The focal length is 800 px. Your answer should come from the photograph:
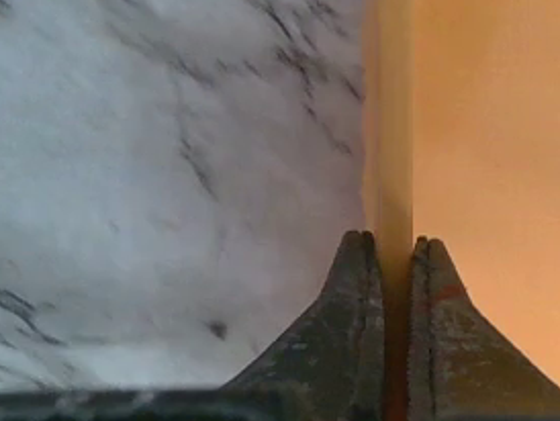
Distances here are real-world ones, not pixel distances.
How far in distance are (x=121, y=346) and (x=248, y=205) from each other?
0.047 m

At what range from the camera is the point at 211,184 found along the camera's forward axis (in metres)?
0.210

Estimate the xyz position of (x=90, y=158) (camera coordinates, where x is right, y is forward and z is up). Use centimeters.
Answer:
(-4.6, 20.8, 1.3)

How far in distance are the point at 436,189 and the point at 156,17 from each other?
8.2cm

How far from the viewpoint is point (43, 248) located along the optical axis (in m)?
0.210

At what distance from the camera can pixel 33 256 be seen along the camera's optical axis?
0.689ft

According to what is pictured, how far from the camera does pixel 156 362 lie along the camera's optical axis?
8.39 inches

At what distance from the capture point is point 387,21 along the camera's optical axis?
0.127m

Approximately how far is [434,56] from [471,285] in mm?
58

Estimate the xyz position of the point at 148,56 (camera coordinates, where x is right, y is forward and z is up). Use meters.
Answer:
(-0.032, 0.206, 0.039)

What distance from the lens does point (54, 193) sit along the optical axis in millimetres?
209

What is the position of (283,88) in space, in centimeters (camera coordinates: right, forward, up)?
(0.1, 20.8, 3.1)

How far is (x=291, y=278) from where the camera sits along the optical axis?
212 millimetres

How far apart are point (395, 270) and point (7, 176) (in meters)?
0.121

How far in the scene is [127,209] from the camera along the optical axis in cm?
21.0

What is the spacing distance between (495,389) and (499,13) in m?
0.138

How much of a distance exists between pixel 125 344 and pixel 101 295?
14mm

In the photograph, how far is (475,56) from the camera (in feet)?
0.637
